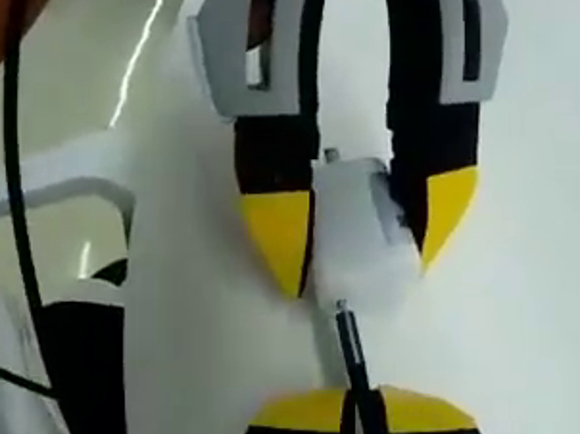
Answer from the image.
Estimate the camera's range to the surface at x=573, y=289. (Unit: m) Answer in JSON. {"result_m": 0.140}
What depth would a depth sensor at the camera report for the surface at x=217, y=331? (Unit: m) Answer in JSON. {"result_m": 0.153}
The surface at x=168, y=227 vs the surface at x=517, y=321: is the first one nearer the camera? Answer in JSON. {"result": false}
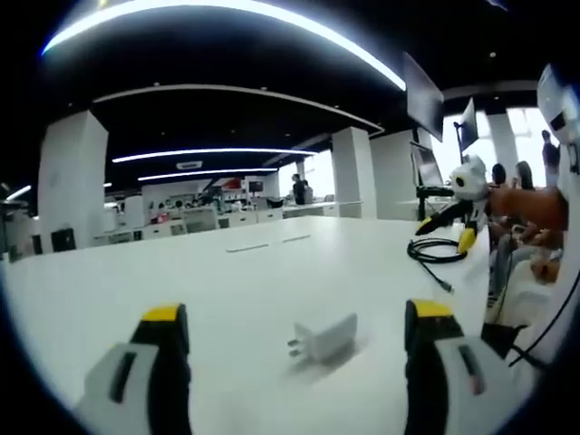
Estimate the camera's range to the surface at x=386, y=352. (Unit: m) Answer in JSON. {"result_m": 0.122}
What depth would a depth sensor at the camera report for the surface at x=249, y=333? (Unit: m) Answer in JSON. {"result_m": 0.176}
The surface at x=311, y=111 vs the surface at x=210, y=83: is the first one nearer the camera? Answer in JSON. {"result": false}
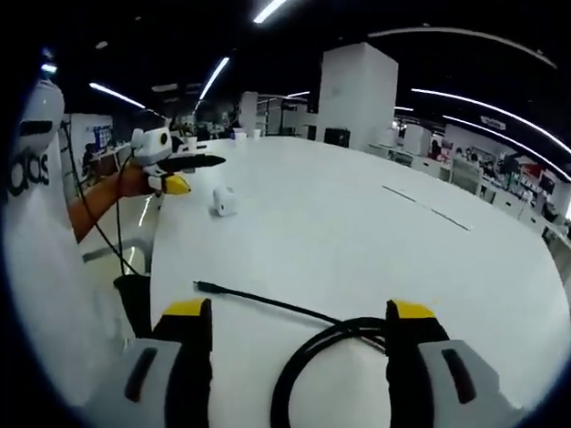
Estimate the camera's range to the surface at x=368, y=87. (Unit: m) Answer in JSON. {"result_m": 2.458}
What depth would a depth sensor at the camera report for the surface at x=276, y=160? (Unit: m) Answer in JSON. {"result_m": 0.758}
The surface at x=375, y=277 vs the surface at x=167, y=300: is the first one nearer the camera? Answer in JSON. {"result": false}
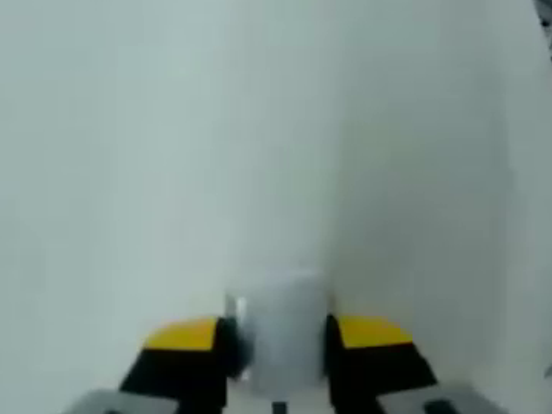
Estimate the camera's range to the surface at x=109, y=359. (Unit: m) Answer in JSON. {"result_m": 0.136}
What depth would a depth sensor at the camera report for the surface at x=71, y=250? (Unit: m) Answer in JSON. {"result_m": 0.139}
